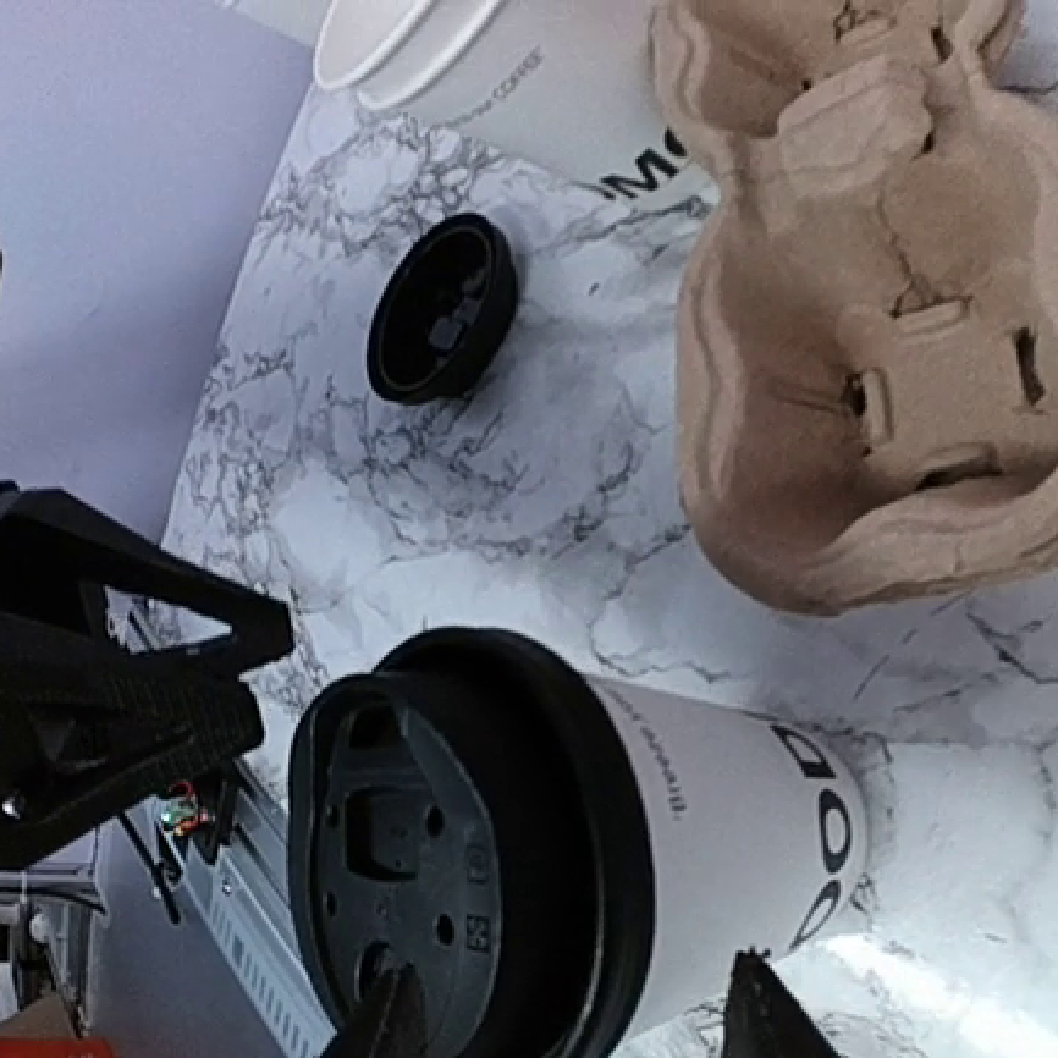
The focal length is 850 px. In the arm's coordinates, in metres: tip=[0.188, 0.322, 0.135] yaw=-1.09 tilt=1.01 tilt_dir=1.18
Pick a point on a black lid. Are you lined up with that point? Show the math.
Black lid: pixel (450, 299)
Spot straight below the gripper: (946, 886)
Gap right in the picture ≈ -0.192 m
Gap up in the picture ≈ 0.243 m
Picture right, in the arm's axes = (cos(yaw), sin(yaw)) = (cos(-1.09), sin(-1.09)) = (0.462, -0.887)
Picture up, in the arm's axes = (-sin(yaw), cos(yaw)) = (0.887, 0.462)
Move = gap right × picture right + gap up × picture up = -0.192 × (0.462, -0.887) + 0.243 × (0.887, 0.462) = (0.127, 0.283) m
Target = tip + move = (0.188, 0.322) + (0.127, 0.283) = (0.315, 0.605) m
Length of the move = √(0.127² + 0.283²) = 0.310 m
Lined up (within 0.02 m)? 0.310 ≥ 0.02, so no
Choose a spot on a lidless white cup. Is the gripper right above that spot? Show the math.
Lidless white cup: pixel (543, 79)
Spot straight below the gripper: (946, 886)
Gap right in the picture ≈ -0.049 m
Gap up in the picture ≈ 0.217 m
Picture right, in the arm's axes = (cos(yaw), sin(yaw)) = (cos(-1.09), sin(-1.09)) = (0.462, -0.887)
Picture up, in the arm's axes = (-sin(yaw), cos(yaw)) = (0.887, 0.462)
Move = gap right × picture right + gap up × picture up = -0.049 × (0.462, -0.887) + 0.217 × (0.887, 0.462) = (0.170, 0.144) m
Target = tip + move = (0.188, 0.322) + (0.170, 0.144) = (0.358, 0.466) m
Length of the move = √(0.170² + 0.144²) = 0.223 m
Lined up (within 0.02 m)? 0.223 ≥ 0.02, so no
